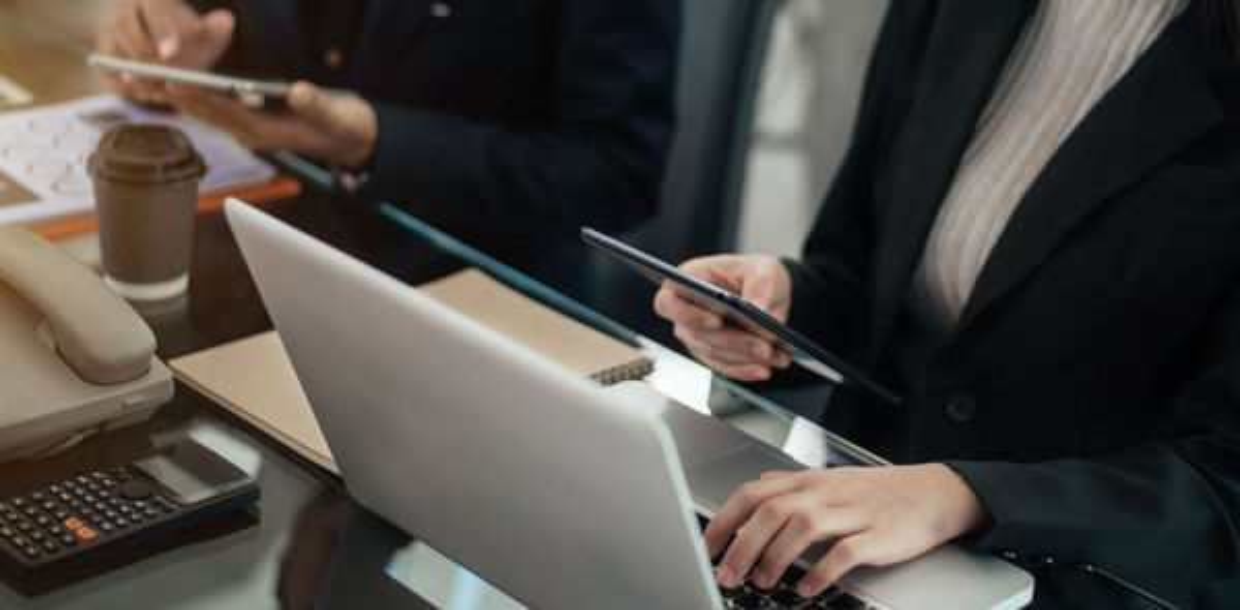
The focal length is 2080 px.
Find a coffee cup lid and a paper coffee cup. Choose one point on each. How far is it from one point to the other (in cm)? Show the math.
Coffee cup lid: pixel (145, 156), depth ≈ 134.8 cm
Paper coffee cup: pixel (145, 207), depth ≈ 135.9 cm
Offset in the image plane ≈ 3.3 cm
Depth offset = 135.9 - 134.8 = 1.1 cm
Total distance = sqrt(offset in the image plane^2 + depth offset^2) = sqrt(3.3^2 + 1.1^2) = 3.5 cm
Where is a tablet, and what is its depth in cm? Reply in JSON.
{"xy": [742, 315], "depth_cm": 123.5}
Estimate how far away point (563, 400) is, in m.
0.979
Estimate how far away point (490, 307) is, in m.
1.430
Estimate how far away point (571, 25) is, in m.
1.808
